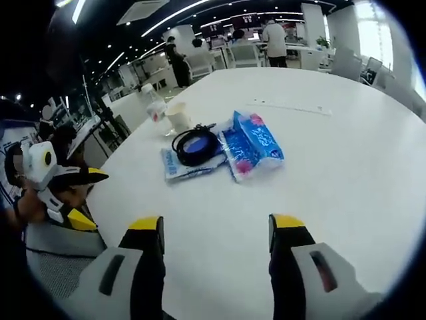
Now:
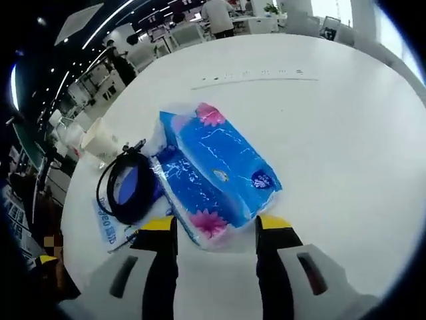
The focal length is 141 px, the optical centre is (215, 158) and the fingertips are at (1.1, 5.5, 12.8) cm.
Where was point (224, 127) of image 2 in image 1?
[264, 126]
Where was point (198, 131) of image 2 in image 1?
[250, 126]
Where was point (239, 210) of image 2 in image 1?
[261, 162]
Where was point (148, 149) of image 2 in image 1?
[216, 129]
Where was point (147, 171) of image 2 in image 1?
[214, 140]
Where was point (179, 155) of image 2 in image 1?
[237, 135]
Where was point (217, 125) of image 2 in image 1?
[260, 126]
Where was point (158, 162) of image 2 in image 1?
[224, 136]
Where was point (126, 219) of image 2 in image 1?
[189, 163]
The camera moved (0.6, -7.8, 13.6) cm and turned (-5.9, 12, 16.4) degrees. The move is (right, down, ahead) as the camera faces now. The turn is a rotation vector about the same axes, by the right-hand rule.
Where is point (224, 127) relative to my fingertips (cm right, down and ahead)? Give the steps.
In image 1: (264, 126)
Lens distortion: too large to triangulate
Estimated depth: about 14.1 cm
Right of the camera = (x - centre x) * depth / focal length = (224 - 215) * 14.1 / 141 = 0.9 cm
Down from the camera = (y - centre y) * depth / focal length = (127 - 158) * 14.1 / 141 = -3.1 cm
From the fingertips = (right, down, depth) - fingertips = (0.9, -3.1, 14.1) - (1.1, 5.5, 12.8) = (-0.2, -8.6, 1.3) cm
Between the fingers? no
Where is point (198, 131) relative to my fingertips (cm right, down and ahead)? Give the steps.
In image 1: (250, 126)
Lens distortion: too large to triangulate
Estimated depth: about 13.3 cm
Right of the camera = (x - centre x) * depth / focal length = (198 - 215) * 13.3 / 141 = -1.6 cm
Down from the camera = (y - centre y) * depth / focal length = (131 - 158) * 13.3 / 141 = -2.5 cm
From the fingertips = (right, down, depth) - fingertips = (-1.6, -2.5, 13.3) - (1.1, 5.5, 12.8) = (-2.7, -8.0, 0.5) cm
Between the fingers? no
